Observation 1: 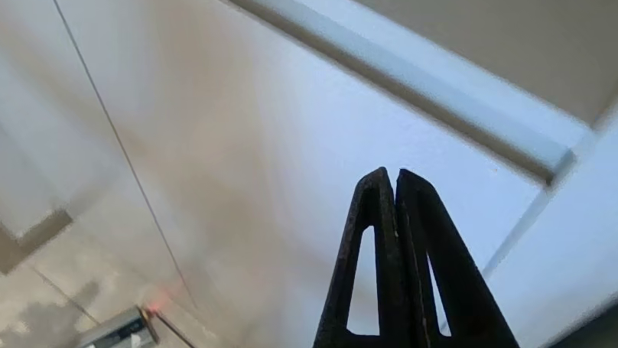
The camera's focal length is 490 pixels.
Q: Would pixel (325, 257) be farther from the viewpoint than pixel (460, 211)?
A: Yes
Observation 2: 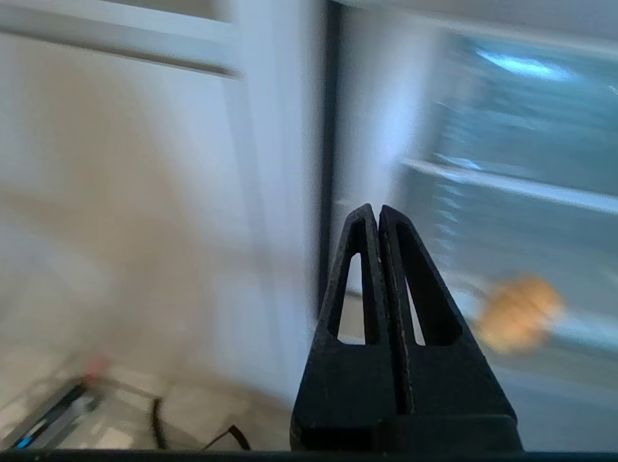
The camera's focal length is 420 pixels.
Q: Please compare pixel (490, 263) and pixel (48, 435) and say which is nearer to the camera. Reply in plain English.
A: Pixel (490, 263) is nearer.
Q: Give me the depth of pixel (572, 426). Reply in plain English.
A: Looks like 71.9 cm.
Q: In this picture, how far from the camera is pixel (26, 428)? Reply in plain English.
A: About 129.8 cm.
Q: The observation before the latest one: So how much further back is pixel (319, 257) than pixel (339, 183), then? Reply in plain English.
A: 12.3 cm.
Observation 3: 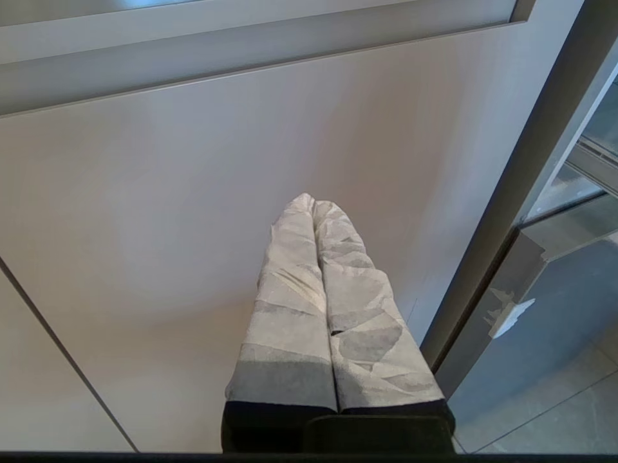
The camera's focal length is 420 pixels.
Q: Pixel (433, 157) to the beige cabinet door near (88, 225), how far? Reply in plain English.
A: roughly 34.8 cm
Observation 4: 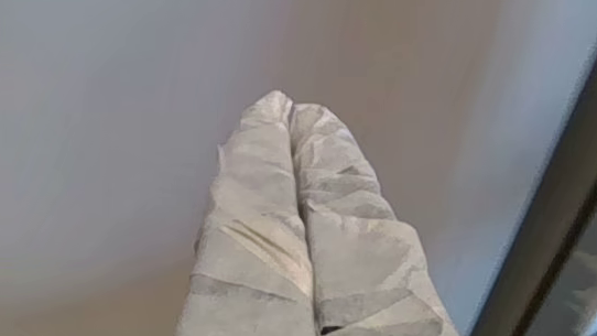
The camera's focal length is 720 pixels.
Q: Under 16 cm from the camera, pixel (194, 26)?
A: No
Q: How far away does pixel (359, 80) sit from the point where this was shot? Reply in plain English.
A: Roughly 43.5 cm.
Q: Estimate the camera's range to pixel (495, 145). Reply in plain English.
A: I'd estimate 58.0 cm.
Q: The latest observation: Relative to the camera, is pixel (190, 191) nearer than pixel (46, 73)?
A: No
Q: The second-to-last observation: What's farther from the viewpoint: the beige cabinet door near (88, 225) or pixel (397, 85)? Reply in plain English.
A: Pixel (397, 85) is further away.
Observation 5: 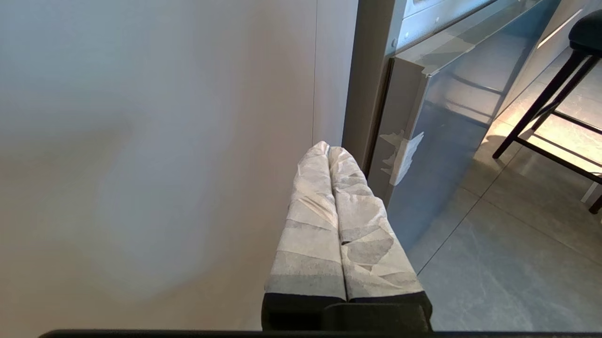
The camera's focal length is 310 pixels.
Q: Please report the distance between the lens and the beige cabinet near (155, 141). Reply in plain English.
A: It's 25.4 cm away.
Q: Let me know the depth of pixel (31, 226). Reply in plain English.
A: Its depth is about 22.0 cm.
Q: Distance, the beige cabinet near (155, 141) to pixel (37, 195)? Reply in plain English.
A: Best guess: 8.6 cm.
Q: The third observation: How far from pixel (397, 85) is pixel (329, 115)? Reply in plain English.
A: 6.7 cm or so.
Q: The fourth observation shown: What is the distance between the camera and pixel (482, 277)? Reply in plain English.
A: Depth: 75.6 cm.
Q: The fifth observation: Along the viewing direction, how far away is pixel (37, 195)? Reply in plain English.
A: Roughly 21.2 cm.
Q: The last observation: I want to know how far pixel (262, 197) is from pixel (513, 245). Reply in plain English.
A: Roughly 108.7 cm.
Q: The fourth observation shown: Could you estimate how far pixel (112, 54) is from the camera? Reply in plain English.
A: Roughly 33.0 cm.
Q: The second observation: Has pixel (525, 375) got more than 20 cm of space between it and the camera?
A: Yes
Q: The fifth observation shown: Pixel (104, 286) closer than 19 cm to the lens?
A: No
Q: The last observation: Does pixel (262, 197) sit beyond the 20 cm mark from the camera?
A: Yes
